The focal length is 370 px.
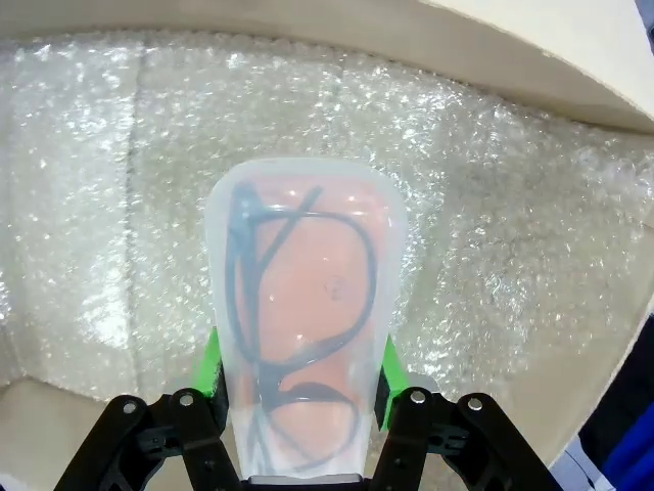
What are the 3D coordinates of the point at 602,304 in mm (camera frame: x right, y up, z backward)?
(119, -23, -128)

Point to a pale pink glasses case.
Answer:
[301, 308]

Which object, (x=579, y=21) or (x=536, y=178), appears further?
(x=536, y=178)

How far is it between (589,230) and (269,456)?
16.5cm

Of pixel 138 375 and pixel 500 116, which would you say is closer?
pixel 500 116

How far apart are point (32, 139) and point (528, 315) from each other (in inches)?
11.16

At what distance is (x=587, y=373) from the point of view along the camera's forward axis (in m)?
0.132

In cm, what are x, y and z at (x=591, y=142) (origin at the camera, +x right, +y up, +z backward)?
(11.3, 4.7, -12.5)

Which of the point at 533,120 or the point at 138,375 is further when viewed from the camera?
the point at 138,375

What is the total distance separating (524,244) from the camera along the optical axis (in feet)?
0.542

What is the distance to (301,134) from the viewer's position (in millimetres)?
166

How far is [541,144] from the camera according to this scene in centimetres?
15.1

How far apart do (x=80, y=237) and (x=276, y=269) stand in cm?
14.2

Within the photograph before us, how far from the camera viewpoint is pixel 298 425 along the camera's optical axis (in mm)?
128

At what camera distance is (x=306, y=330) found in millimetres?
118

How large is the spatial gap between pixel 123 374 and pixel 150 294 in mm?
72

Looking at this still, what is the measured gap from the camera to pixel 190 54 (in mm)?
144

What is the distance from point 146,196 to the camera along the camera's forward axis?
17.4 cm
